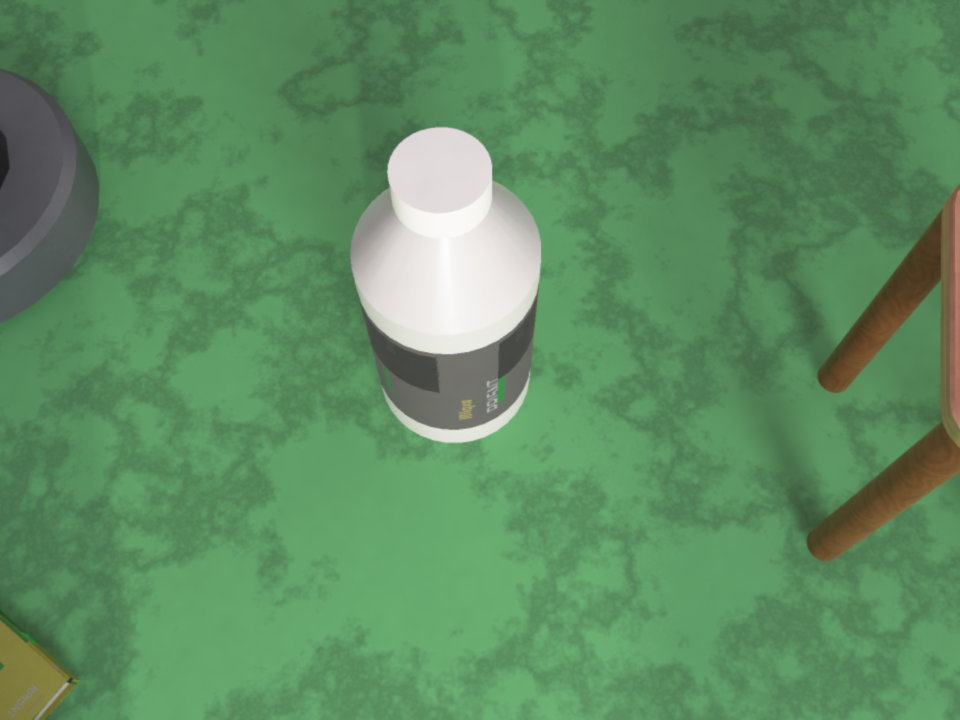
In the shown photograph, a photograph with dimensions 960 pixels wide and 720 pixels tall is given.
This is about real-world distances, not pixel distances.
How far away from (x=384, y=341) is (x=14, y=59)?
291mm

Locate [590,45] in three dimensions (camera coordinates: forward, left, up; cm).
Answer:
(47.8, -5.5, 15.7)

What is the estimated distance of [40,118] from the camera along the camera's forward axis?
418mm

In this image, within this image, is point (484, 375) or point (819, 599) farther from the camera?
point (819, 599)

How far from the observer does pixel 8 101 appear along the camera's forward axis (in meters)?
0.422

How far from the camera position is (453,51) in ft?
1.566

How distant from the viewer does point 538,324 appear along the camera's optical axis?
0.413m

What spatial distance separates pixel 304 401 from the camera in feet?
1.307

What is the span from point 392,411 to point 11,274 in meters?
0.166

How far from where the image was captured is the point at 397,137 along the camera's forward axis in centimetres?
45.5

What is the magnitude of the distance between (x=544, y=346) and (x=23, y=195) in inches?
8.98

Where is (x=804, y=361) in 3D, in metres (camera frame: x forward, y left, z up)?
(0.404, -0.137, -0.001)

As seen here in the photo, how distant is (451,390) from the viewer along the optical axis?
34.0cm

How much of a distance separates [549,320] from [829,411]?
0.400 ft

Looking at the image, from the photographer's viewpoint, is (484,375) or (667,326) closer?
(484,375)

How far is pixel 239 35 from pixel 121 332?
6.73 inches

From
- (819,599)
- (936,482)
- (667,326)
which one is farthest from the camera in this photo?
(667,326)

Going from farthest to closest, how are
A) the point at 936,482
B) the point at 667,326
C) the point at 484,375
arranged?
the point at 667,326
the point at 484,375
the point at 936,482

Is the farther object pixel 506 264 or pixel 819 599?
pixel 819 599

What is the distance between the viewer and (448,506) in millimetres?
379

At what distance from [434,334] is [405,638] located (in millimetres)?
127

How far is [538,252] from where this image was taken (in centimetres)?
31.1

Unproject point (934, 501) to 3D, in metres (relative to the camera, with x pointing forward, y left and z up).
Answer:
(0.378, -0.180, -0.056)
